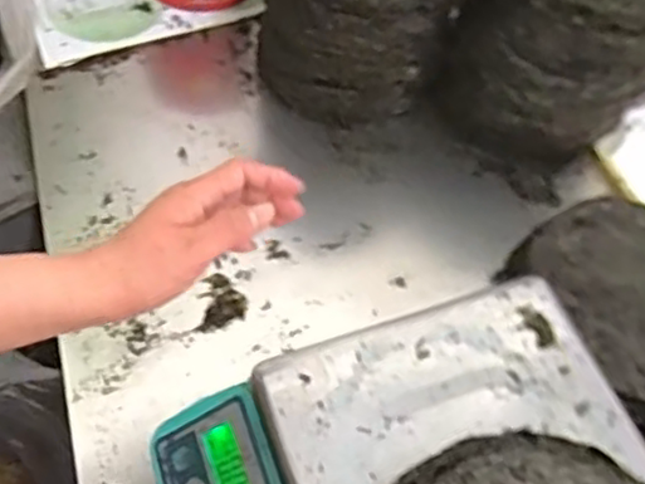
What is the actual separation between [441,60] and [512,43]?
0.109 m

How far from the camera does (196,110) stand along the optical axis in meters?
0.853

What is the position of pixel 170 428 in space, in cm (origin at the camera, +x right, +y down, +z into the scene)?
(-11.3, 13.6, 58.5)

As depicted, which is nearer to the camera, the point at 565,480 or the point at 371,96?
the point at 565,480

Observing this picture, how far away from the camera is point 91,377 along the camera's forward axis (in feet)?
2.304

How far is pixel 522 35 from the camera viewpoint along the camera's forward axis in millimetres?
717

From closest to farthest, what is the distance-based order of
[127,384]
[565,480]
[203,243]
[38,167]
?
[203,243]
[565,480]
[127,384]
[38,167]

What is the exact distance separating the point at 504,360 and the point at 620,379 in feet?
0.511

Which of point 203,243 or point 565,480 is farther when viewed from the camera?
point 565,480

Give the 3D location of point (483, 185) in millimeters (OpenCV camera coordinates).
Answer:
(168, -61, 846)

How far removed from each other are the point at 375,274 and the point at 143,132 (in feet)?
0.958

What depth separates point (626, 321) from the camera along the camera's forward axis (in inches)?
27.52

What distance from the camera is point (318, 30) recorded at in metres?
0.748

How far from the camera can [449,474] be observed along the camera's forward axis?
464 millimetres

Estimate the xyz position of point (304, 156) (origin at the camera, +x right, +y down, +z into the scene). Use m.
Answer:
(-0.019, -0.091, 0.833)

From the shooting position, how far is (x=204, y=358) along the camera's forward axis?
0.723 m

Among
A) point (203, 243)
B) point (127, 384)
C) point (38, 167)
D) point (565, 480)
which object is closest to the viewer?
point (203, 243)

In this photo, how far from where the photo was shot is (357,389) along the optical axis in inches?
21.52

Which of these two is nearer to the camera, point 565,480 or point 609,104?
point 565,480

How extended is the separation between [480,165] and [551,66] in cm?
15.6

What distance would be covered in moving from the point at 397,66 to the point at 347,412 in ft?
1.271

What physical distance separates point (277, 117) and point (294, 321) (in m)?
0.239

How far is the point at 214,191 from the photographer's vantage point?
1.486ft
